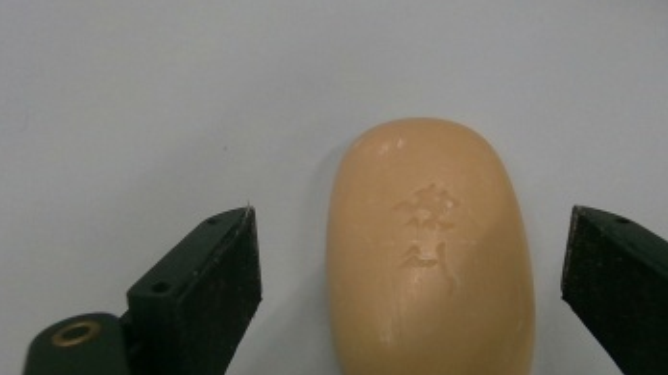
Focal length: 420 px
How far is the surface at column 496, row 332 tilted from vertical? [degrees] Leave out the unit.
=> 75
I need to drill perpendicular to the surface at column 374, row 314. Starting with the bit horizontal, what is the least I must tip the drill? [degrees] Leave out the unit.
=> 73
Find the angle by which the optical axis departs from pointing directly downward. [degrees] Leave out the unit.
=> 28
